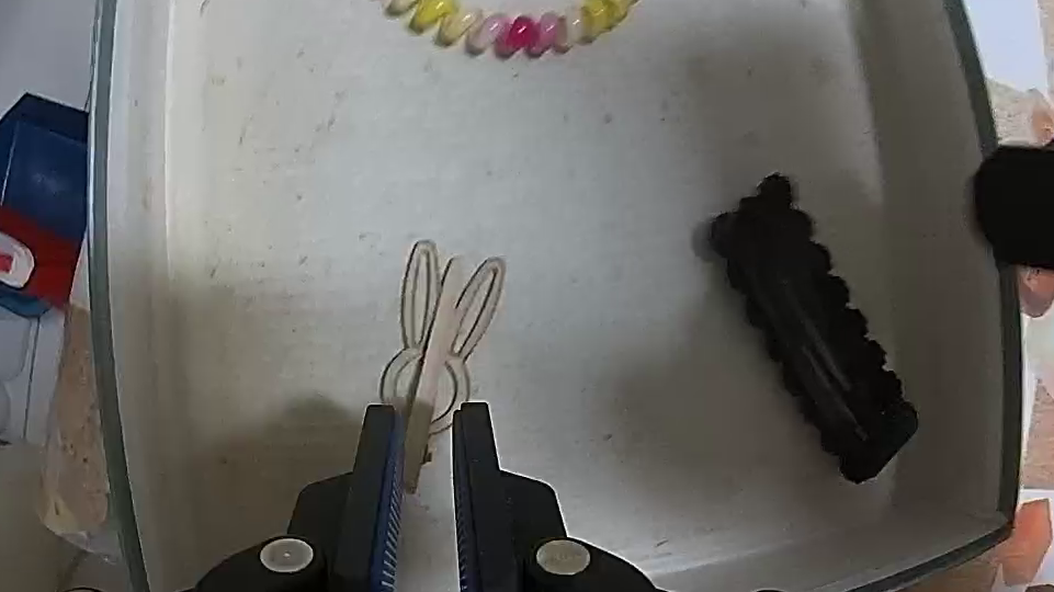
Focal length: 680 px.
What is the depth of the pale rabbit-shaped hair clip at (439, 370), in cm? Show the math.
Actual span ~ 1.8 cm
Endpoints: (392, 359), (469, 378)
Span in the image = sqrt((469 - 392)**2 + (378 - 359)**2) = 79 px
Depth = focal length * actual span / span in the image = 680 * 1.8 / 79 = 15.5 cm
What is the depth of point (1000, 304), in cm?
12.6
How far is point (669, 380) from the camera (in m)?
0.15
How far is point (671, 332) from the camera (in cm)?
15.3
